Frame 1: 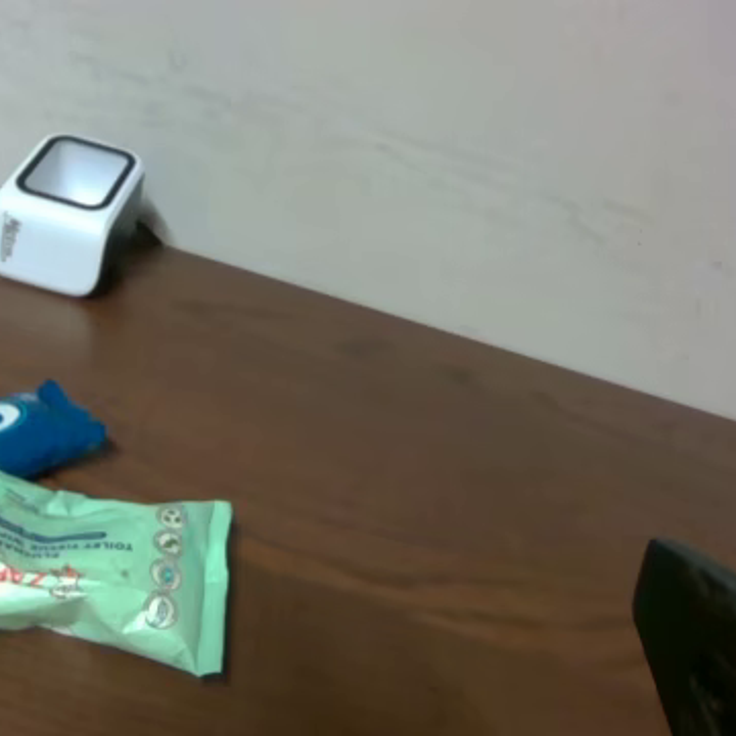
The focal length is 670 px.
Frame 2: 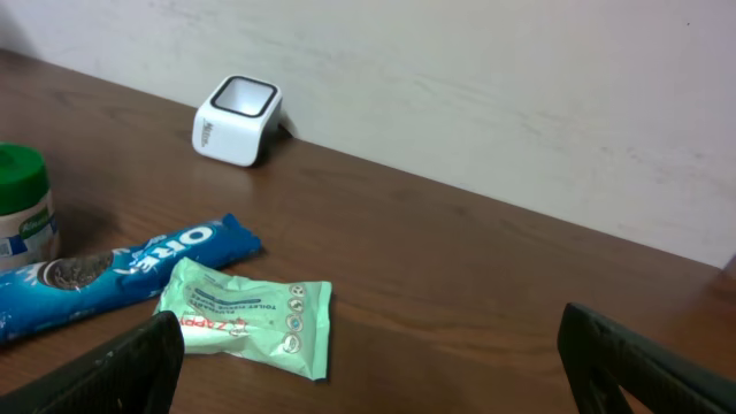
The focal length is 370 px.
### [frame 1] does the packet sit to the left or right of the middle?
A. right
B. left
B

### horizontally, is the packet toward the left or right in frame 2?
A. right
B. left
B

